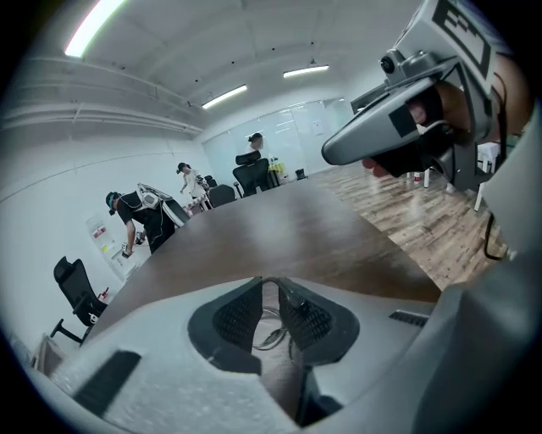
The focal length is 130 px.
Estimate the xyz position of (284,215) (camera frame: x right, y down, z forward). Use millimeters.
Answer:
(42, 1, 391)

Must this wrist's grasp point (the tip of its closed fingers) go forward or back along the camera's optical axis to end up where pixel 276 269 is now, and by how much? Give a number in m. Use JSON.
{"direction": "forward", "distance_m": 0.105}

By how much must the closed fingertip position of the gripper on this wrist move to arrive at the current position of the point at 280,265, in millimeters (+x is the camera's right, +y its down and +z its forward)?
(9, 37, 111)

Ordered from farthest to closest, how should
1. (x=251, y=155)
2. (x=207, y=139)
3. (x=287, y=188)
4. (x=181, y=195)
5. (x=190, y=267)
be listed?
(x=207, y=139)
(x=181, y=195)
(x=251, y=155)
(x=287, y=188)
(x=190, y=267)

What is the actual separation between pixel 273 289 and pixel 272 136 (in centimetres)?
444.9

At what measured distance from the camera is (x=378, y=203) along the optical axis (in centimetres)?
145.4

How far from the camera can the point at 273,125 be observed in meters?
3.619

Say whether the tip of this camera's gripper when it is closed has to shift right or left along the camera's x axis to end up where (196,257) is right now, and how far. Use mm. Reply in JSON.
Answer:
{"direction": "left", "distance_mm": 227}

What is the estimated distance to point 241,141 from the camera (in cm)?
381.9

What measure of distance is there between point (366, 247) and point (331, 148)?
17.8 cm

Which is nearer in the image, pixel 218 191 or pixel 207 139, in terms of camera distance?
pixel 218 191

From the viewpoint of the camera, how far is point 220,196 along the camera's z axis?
2.094m

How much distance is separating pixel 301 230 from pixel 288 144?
4280mm

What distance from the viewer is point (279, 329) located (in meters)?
0.126

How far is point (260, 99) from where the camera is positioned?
10.705 feet

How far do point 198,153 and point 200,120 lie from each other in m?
1.171

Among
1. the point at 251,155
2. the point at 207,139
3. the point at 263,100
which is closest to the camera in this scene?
the point at 251,155

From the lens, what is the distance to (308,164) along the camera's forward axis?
4.074 meters

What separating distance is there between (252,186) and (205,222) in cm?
134.5

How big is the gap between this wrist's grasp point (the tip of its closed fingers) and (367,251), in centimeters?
16.4

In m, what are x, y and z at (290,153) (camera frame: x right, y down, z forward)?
(0.615, -2.051, 3.945)

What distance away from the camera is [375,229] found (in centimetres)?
20.8

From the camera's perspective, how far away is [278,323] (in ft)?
0.440

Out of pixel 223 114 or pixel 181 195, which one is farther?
pixel 223 114

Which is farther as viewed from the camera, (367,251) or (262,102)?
(262,102)

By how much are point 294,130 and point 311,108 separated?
3.219 feet

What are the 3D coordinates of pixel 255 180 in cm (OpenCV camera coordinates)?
(-23.1, -49.6, 180.4)
